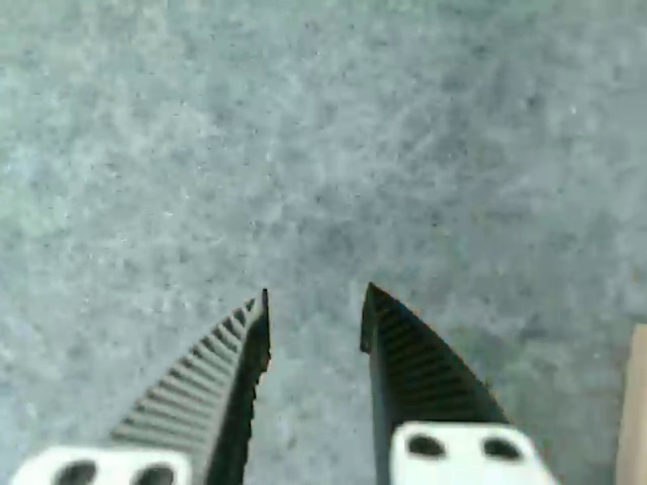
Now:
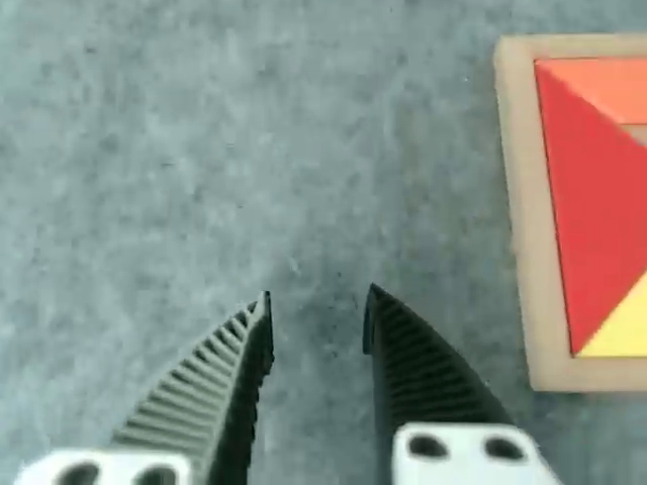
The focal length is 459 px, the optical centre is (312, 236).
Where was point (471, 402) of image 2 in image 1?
on the gripper
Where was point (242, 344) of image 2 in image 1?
on the gripper
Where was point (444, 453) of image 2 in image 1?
on the gripper
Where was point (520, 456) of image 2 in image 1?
on the gripper
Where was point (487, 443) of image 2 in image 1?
on the gripper
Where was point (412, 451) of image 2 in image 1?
on the gripper
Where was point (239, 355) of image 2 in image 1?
on the gripper
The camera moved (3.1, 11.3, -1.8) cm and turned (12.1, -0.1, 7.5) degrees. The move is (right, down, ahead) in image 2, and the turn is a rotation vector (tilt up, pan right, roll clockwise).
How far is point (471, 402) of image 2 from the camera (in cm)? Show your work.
In image 1: it moves with the camera, so can't triangulate
Depth ≈ 8.6 cm
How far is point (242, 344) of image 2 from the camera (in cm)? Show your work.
In image 1: it moves with the camera, so can't triangulate
Depth ≈ 10.3 cm
